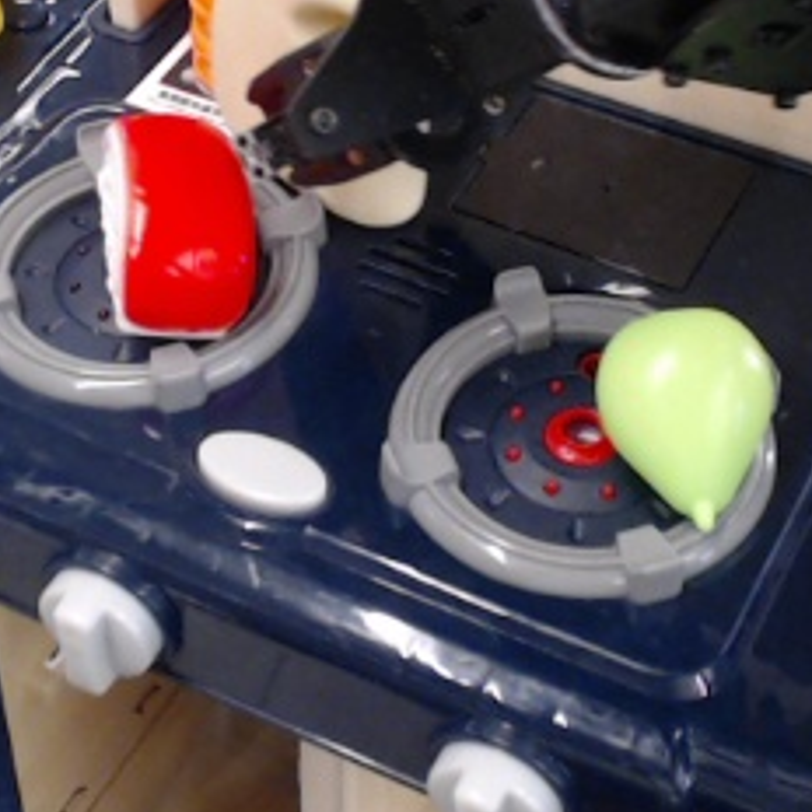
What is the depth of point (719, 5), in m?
0.338
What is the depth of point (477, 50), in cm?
40.5
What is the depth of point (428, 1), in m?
0.409
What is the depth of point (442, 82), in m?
0.414
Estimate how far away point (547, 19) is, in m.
0.374
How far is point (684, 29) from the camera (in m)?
0.353
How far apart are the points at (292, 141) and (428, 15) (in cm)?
3.8
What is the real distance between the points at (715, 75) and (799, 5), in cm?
4.1
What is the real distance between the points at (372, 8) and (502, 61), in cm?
2.8
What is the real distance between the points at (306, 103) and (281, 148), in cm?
1.5
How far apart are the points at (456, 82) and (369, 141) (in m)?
0.024
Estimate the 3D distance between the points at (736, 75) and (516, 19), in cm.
4.5
